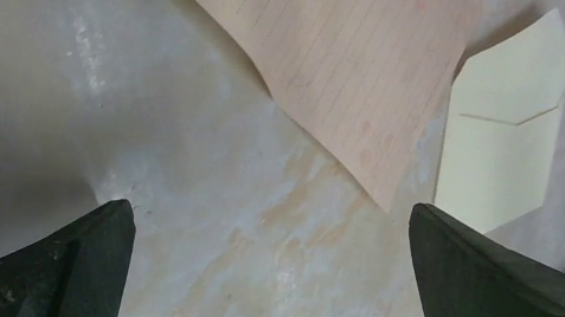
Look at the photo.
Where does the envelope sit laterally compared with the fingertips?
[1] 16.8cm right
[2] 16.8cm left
1
